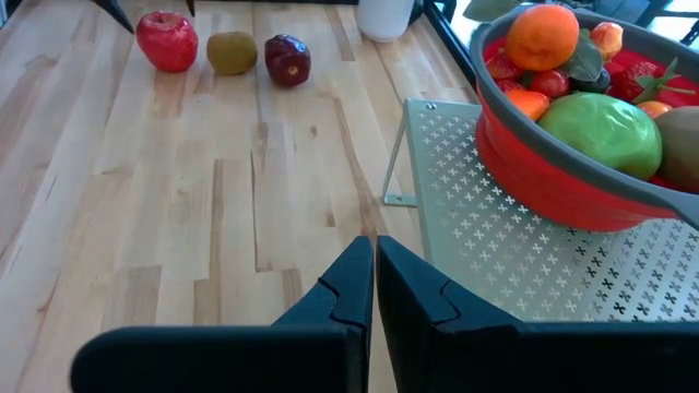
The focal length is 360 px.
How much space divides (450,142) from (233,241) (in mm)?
232

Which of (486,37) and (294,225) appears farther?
(294,225)

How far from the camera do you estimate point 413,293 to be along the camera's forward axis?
6.9 centimetres

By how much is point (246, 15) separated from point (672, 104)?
0.624 metres

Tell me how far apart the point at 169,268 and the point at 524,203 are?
31.4 centimetres

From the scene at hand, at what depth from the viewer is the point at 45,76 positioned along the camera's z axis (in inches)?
18.91

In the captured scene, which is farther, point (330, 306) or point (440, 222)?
point (440, 222)

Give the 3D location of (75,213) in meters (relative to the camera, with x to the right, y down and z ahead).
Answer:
(-0.278, 0.019, 0.362)

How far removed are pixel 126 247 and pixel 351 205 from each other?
0.233 m

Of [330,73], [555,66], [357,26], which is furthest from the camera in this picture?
[357,26]

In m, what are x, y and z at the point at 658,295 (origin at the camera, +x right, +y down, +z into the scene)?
(0.195, 0.063, 0.220)

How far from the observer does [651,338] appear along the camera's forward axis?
0.114 feet

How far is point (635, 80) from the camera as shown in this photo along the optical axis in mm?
267

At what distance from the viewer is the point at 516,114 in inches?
7.65

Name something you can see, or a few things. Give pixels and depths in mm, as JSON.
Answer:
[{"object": "red colander", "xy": [568, 164], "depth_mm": 182}]

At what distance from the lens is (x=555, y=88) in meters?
0.240

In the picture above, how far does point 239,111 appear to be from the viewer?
48.2 cm

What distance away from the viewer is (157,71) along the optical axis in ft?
1.689
